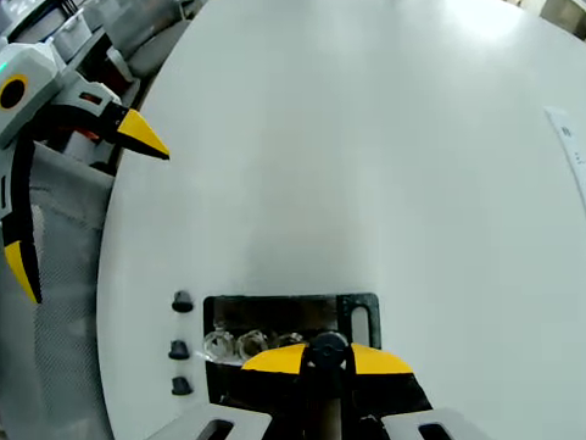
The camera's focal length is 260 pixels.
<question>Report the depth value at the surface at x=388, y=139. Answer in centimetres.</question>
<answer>21.3</answer>
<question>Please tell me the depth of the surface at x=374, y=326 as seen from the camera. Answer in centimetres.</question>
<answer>16.5</answer>
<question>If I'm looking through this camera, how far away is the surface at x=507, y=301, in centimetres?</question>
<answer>14.7</answer>
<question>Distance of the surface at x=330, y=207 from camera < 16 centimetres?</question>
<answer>Nope.</answer>
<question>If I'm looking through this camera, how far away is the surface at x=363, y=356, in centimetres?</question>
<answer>8.8</answer>
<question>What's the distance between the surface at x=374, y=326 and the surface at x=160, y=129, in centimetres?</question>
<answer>31.1</answer>
